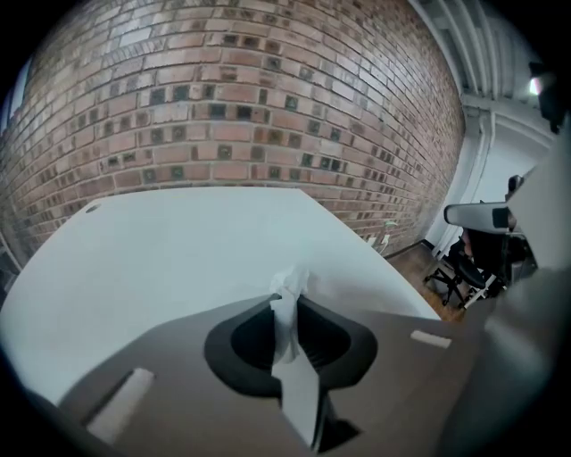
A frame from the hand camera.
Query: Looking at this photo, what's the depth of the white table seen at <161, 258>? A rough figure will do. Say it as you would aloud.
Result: Fifteen centimetres.
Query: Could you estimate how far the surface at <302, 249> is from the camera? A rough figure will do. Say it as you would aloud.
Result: Twenty-one centimetres.
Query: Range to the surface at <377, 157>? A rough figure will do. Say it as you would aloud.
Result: Fifty-six centimetres.
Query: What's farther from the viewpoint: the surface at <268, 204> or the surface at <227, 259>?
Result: The surface at <268, 204>.
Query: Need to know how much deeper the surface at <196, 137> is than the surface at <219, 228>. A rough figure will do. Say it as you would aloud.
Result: Eight centimetres.
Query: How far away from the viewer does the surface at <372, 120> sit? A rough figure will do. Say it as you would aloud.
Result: Forty-four centimetres.
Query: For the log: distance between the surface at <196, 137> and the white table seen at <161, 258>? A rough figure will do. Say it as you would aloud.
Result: Thirty-six centimetres.
